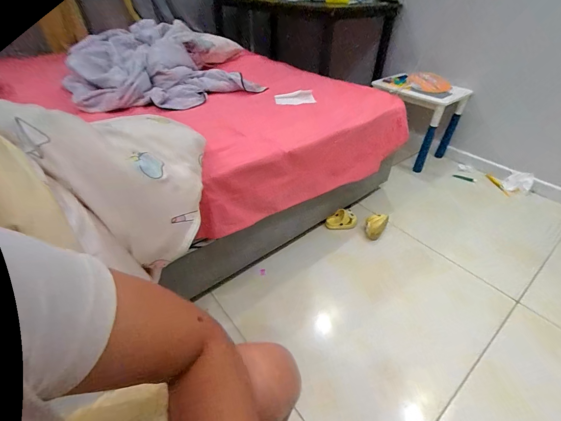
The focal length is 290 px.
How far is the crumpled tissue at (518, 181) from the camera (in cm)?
150.5
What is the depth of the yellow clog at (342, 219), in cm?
125.7
